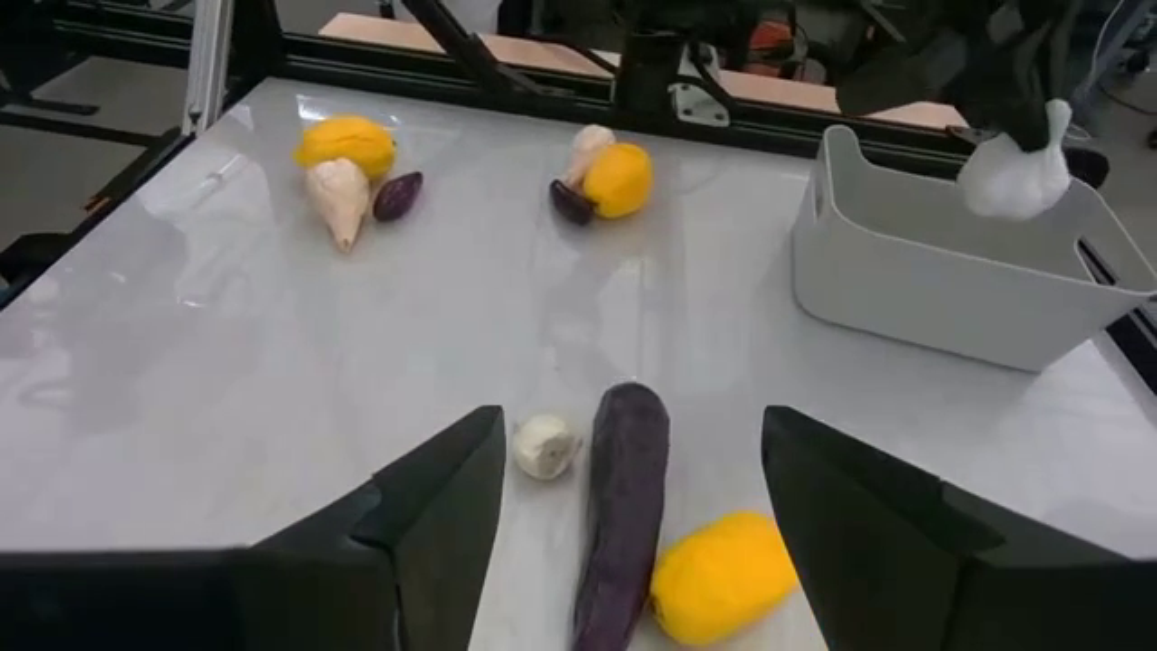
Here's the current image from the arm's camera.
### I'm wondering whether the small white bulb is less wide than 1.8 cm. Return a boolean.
False

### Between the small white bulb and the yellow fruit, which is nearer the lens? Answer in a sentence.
Comparing the yellow fruit with the small white bulb, the nearer to the camera is the yellow fruit.

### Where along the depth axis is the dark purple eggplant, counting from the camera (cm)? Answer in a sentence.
From the viewpoint of this photo, the dark purple eggplant is 25.7 cm away.

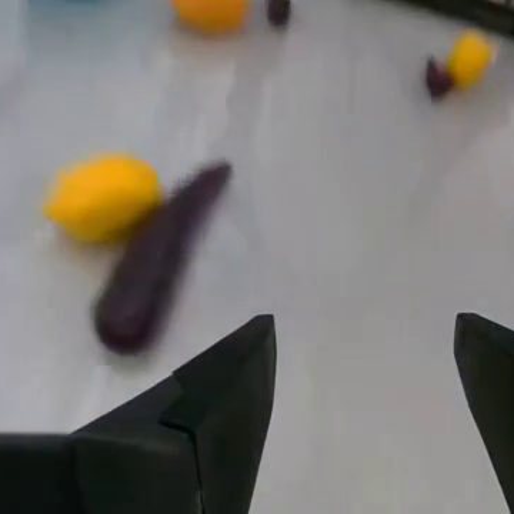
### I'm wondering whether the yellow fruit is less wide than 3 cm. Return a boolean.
False

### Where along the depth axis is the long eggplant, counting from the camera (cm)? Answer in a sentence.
From the viewpoint of this photo, the long eggplant is 26.3 cm away.

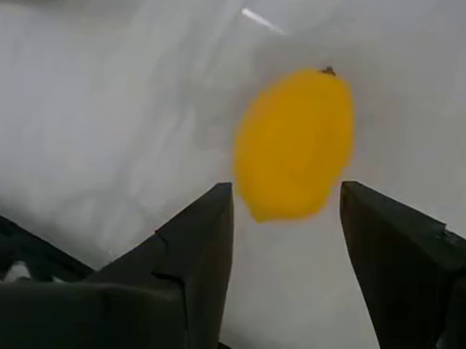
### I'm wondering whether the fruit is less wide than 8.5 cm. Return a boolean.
True

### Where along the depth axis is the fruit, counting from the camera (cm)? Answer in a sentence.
From the viewpoint of this photo, the fruit is 16.0 cm away.

